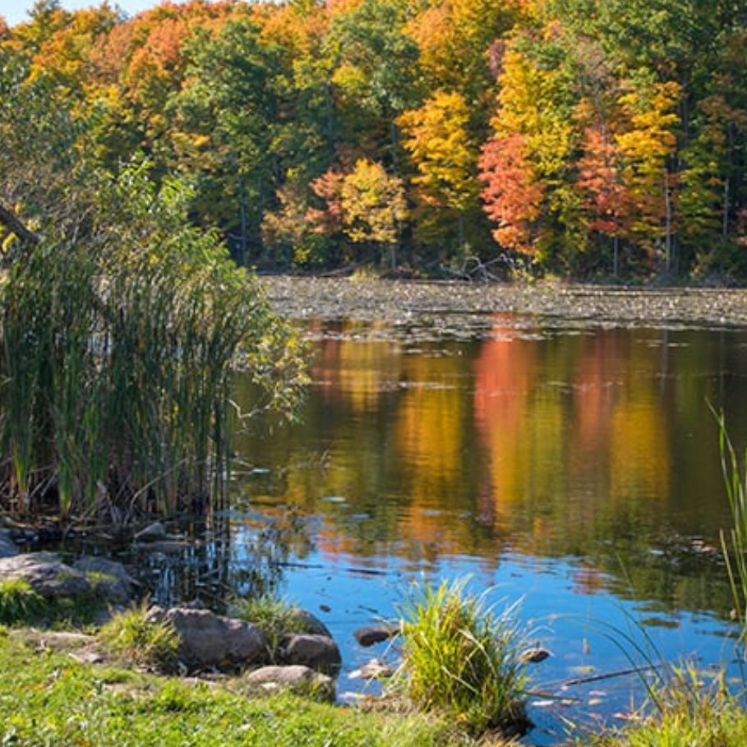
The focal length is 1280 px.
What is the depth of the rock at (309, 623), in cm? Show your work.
Endpoints: (293, 607), (331, 639)
Real size: about 34.7 cm
Apparent size = sqrt((331 - 293)^2 + (639 - 607)^2) = 50 px
Distance = focal length * real size / apparent size = 1280 * 34.7 / 50 = 888.3 cm
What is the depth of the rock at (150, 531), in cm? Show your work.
Endpoints: (134, 535), (165, 529)
Real size: about 28.7 cm
Apparent size = sqrt((165 - 134)^2 + (535 - 529)^2) = 32 px
Distance = focal length * real size / apparent size = 1280 * 28.7 / 32 = 1148.0 cm
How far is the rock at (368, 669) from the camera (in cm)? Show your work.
Endpoints: (348, 673), (394, 670)
Real size: about 29.9 cm
Apparent size = sqrt((394 - 348)^2 + (673 - 670)^2) = 46 px
Distance = focal length * real size / apparent size = 1280 * 29.9 / 46 = 832.0 cm
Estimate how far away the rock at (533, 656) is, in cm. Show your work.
Endpoints: (520, 660), (549, 651)
Real size: about 21.3 cm
Apparent size = sqrt((549 - 520)^2 + (660 - 651)^2) = 30 px
Distance = focal length * real size / apparent size = 1280 * 21.3 / 30 = 908.8 cm
